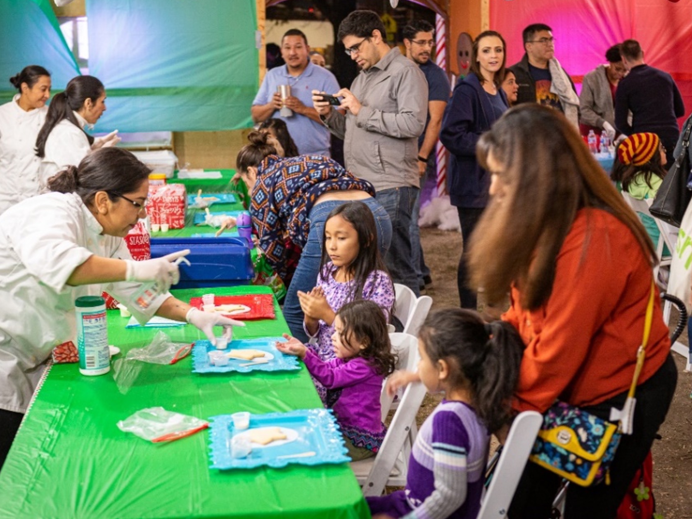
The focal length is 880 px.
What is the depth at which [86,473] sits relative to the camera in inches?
68.7

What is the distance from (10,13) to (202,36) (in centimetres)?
144

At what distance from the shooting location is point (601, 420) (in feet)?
6.07

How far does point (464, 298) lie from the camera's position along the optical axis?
486 cm

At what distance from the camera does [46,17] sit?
21.7 feet

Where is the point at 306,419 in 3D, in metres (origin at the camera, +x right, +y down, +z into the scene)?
(-0.09, 0.36, 2.01)

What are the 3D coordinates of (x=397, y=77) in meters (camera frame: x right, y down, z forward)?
(0.26, -0.91, 4.39)

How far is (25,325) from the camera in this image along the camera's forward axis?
230cm

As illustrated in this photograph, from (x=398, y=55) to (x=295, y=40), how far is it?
1548 millimetres

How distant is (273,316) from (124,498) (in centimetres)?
133

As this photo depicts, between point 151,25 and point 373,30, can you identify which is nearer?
point 373,30

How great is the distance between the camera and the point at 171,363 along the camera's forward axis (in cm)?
246

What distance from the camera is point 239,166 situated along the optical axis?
4.28 meters

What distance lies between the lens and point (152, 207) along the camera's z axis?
14.4 feet

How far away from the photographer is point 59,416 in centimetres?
206

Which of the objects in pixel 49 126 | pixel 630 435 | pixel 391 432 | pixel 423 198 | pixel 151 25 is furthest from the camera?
pixel 423 198

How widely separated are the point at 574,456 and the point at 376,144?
110 inches

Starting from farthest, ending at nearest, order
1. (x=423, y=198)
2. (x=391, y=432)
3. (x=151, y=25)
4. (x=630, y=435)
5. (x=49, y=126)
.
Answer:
1. (x=423, y=198)
2. (x=151, y=25)
3. (x=49, y=126)
4. (x=391, y=432)
5. (x=630, y=435)

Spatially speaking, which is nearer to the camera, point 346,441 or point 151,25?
point 346,441

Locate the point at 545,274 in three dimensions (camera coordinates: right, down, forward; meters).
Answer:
(0.40, 0.03, 1.80)

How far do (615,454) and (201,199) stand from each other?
3751 mm

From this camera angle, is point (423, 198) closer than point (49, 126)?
No

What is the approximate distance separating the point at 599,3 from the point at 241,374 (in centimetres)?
652
